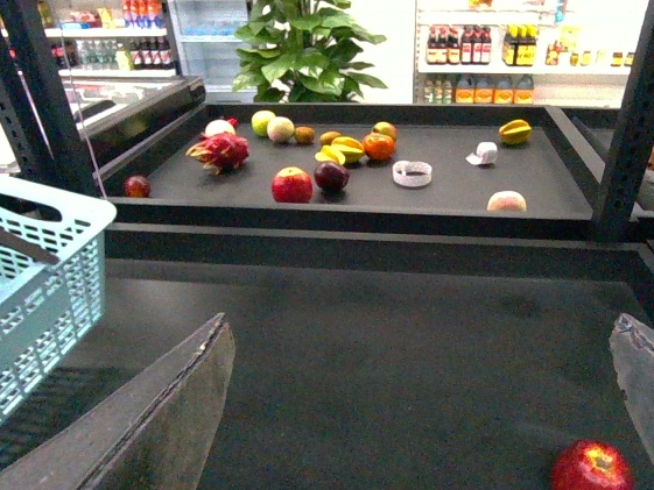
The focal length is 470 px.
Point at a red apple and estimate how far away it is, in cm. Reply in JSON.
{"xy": [591, 469], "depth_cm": 44.8}
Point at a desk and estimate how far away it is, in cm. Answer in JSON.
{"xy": [407, 403], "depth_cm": 59.5}
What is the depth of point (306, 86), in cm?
204.7
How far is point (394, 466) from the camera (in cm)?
52.6
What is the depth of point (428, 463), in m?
0.526
